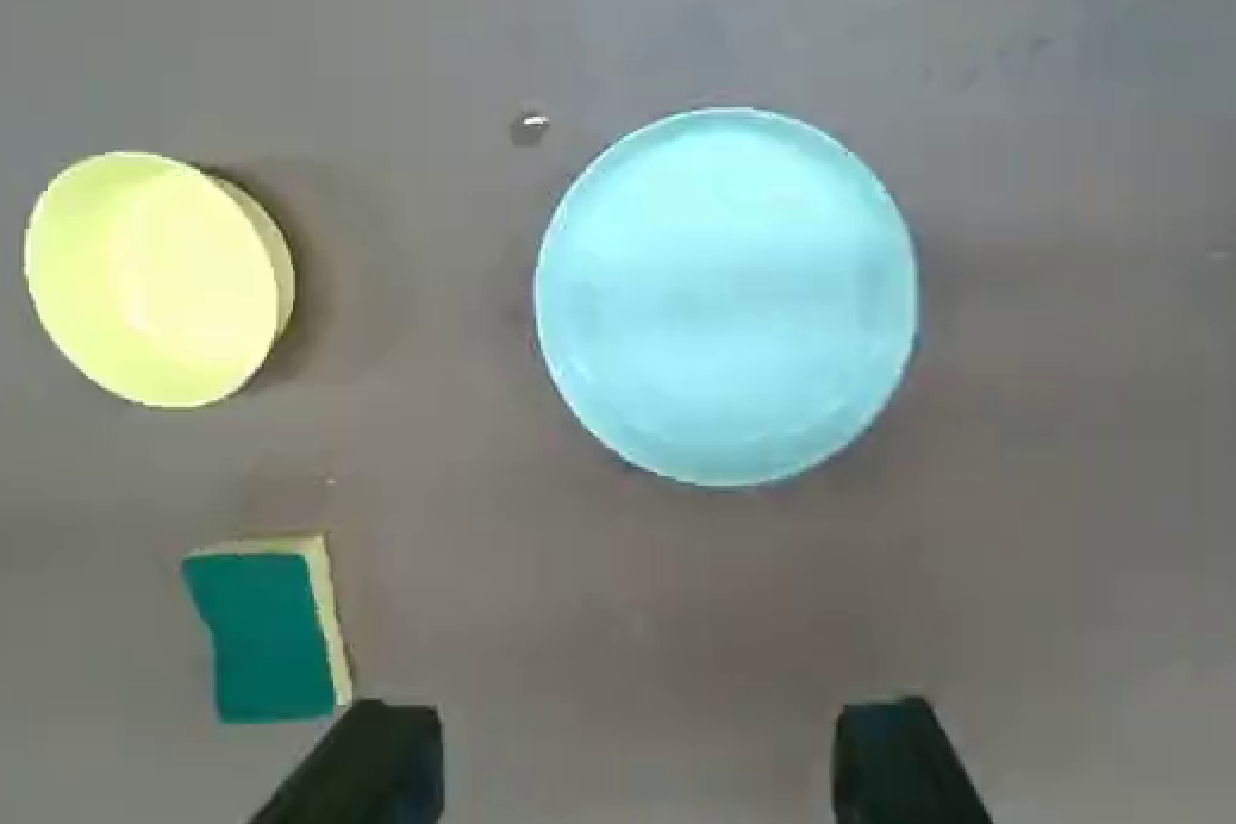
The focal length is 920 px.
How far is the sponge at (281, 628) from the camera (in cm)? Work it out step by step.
Real span ~ 7.1 cm
Edges: (209, 642), (336, 619)
Span in the image = sqrt((336 - 209)**2 + (642 - 619)**2) = 129 px
Depth = focal length * real span / span in the image = 920 * 7.1 / 129 = 50.6 cm
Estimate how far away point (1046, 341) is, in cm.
46.1
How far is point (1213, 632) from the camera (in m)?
0.509
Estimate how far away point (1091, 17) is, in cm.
41.4
